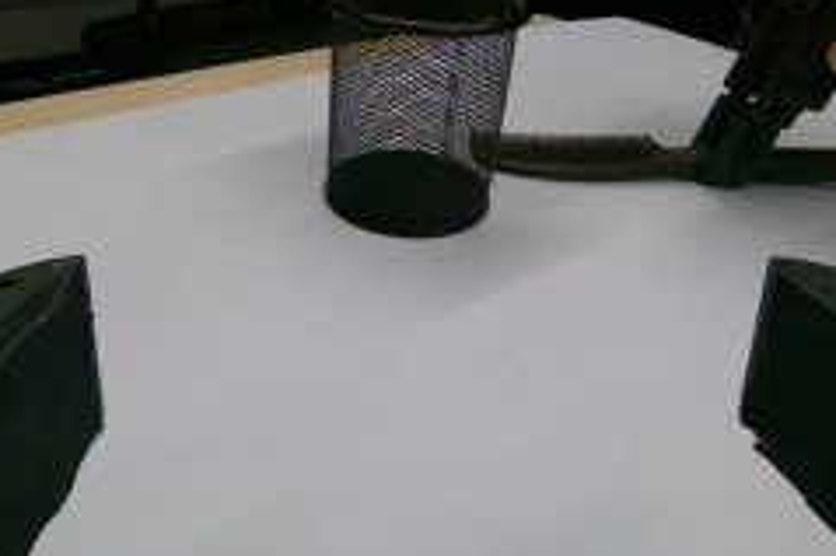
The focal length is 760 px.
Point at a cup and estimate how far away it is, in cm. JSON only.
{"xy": [421, 33], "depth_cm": 29.8}
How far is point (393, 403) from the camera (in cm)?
26.6
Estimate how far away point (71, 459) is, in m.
0.091
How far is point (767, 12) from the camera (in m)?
0.389
